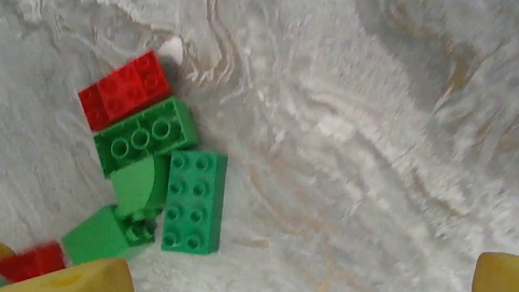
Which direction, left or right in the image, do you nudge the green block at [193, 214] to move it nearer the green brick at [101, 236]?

left

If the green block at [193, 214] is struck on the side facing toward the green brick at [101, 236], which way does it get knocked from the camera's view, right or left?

right

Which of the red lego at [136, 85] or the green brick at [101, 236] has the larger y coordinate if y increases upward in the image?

the red lego

